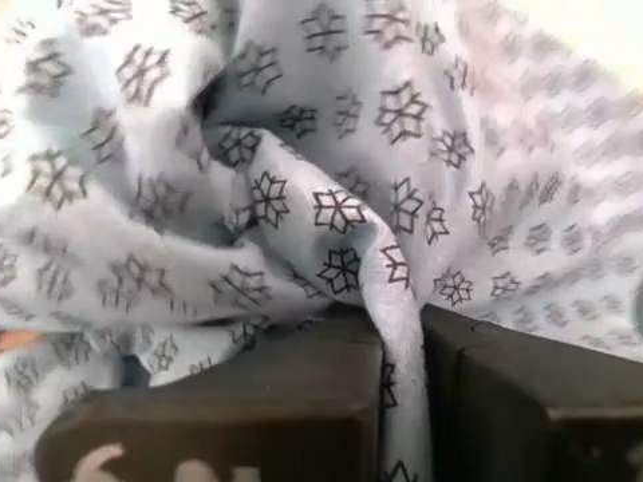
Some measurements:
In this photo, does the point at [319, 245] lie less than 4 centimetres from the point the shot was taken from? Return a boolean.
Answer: False
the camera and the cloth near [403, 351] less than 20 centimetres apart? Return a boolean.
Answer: True
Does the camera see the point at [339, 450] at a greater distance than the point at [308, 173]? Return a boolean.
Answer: False
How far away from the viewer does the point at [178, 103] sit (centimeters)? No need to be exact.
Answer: 10 centimetres
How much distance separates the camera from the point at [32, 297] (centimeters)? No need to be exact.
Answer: 11 centimetres
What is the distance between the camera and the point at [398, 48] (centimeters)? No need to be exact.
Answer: 10 centimetres
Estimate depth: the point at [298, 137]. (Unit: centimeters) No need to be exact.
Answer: 11 centimetres
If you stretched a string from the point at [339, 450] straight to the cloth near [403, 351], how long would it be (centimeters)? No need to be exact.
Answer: 4 centimetres
